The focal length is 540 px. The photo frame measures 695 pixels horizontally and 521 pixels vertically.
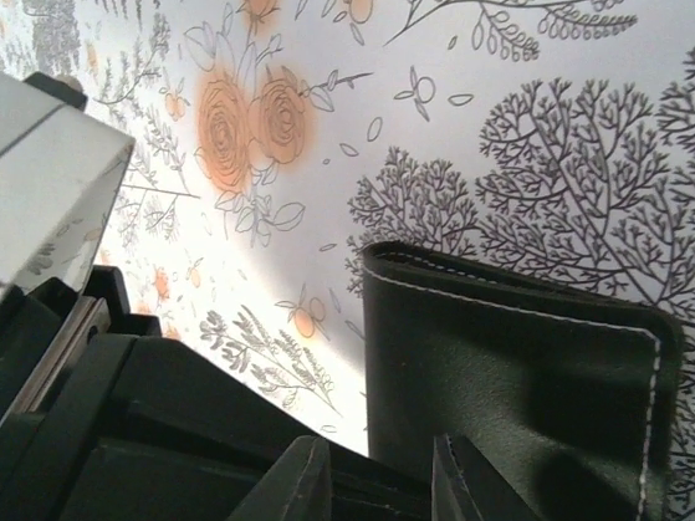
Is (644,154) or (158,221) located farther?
(158,221)

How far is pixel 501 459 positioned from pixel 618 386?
1.26 inches

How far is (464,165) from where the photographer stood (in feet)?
0.392

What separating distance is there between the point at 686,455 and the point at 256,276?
0.152m

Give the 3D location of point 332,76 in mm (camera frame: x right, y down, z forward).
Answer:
(-4, -51, 149)

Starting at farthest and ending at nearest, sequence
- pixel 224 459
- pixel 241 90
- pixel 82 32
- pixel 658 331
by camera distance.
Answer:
pixel 82 32, pixel 241 90, pixel 224 459, pixel 658 331

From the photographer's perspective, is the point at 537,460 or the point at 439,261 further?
the point at 439,261

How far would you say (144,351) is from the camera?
118 mm

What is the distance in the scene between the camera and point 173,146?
0.797ft

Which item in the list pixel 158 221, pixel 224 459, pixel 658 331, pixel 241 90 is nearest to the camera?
pixel 658 331

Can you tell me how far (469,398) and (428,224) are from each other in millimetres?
44

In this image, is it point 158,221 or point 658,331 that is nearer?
point 658,331

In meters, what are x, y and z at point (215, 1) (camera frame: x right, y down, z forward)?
(-0.045, -0.090, 0.190)

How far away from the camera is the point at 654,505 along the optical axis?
0.085 meters

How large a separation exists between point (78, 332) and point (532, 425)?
103 mm

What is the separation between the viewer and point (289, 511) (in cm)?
6.5

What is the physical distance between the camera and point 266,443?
0.113m

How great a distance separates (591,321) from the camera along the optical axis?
0.085m

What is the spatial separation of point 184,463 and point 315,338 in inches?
3.32

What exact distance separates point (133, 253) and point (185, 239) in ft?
0.271

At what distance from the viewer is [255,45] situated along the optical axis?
0.576 ft

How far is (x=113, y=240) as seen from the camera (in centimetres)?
34.6

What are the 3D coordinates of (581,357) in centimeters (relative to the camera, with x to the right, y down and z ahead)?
(4.0, 1.6, 8.8)
